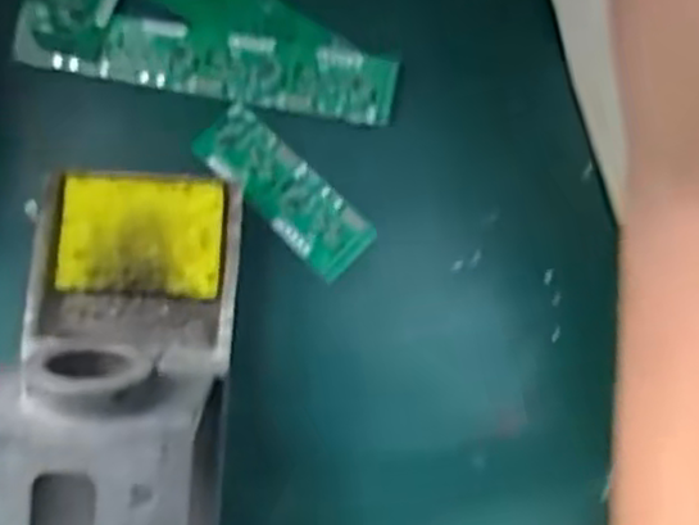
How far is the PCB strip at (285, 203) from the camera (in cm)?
33.1
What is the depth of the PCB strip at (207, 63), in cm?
34.1
